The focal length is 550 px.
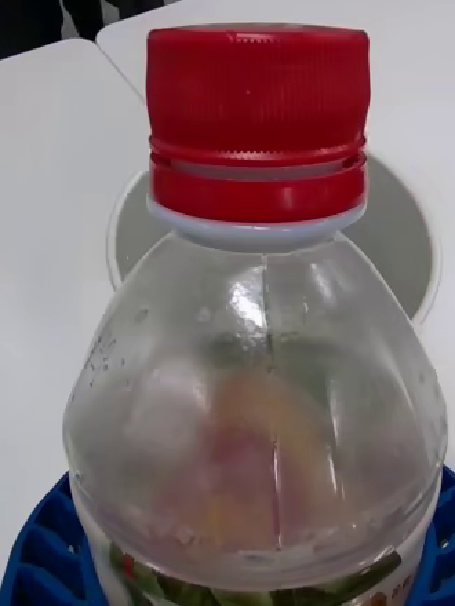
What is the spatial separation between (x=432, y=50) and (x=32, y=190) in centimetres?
61.3

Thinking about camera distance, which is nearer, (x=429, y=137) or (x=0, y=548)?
(x=0, y=548)

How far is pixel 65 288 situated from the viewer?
1.916ft

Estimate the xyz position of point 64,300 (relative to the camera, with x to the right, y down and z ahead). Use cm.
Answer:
(-17.1, -0.3, 57.7)

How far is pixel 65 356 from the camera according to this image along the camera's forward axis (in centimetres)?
54.3

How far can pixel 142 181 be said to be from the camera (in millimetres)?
363

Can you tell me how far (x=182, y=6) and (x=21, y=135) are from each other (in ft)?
1.168

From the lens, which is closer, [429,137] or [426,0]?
[429,137]

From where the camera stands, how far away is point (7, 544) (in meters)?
0.450

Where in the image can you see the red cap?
(261, 117)

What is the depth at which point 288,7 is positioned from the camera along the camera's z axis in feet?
2.770

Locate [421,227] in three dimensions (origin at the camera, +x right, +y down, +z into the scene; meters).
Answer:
(0.125, -0.049, 0.344)

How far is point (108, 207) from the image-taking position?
0.642 meters

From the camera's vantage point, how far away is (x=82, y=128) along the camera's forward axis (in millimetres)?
708

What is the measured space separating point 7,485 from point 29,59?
600 mm

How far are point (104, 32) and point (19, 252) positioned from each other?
1.358 feet

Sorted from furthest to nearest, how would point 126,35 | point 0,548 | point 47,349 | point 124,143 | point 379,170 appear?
point 126,35 > point 124,143 > point 47,349 > point 0,548 > point 379,170

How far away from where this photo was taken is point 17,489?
0.474 meters
